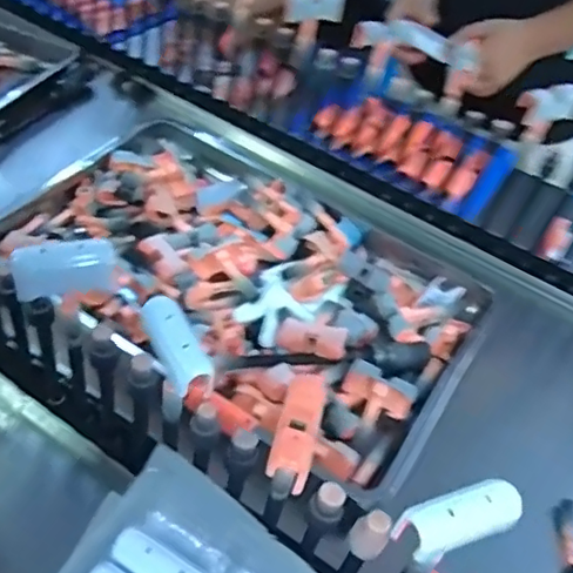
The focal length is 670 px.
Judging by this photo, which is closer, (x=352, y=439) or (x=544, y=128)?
(x=352, y=439)

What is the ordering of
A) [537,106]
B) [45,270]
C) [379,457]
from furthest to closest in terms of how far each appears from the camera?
1. [537,106]
2. [379,457]
3. [45,270]

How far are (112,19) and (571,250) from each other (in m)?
0.855

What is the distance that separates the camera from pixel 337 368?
0.769 m

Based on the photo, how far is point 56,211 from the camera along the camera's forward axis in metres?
0.898

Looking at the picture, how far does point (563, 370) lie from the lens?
1.042 metres

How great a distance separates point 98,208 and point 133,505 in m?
0.514

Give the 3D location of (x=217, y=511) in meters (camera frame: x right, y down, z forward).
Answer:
(-0.054, 0.174, 0.507)

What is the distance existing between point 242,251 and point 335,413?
263 millimetres

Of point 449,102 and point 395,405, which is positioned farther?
point 449,102

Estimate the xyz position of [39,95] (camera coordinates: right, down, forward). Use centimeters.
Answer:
(-39.8, -30.4, 104.5)

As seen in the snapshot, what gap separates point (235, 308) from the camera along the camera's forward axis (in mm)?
814

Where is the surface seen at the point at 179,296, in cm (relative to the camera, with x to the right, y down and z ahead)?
(-13.7, 1.3, 82.5)

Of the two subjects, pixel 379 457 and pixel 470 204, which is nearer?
pixel 379 457

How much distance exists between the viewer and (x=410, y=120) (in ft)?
3.429

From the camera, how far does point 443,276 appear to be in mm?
920

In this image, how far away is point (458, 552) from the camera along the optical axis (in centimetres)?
101.6

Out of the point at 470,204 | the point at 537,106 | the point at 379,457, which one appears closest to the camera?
the point at 379,457

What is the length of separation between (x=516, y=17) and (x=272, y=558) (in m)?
0.911

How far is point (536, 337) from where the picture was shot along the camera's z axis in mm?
1067

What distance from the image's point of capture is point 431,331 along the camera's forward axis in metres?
0.861

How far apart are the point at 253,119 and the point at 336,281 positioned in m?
0.396

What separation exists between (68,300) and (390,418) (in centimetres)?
39.9
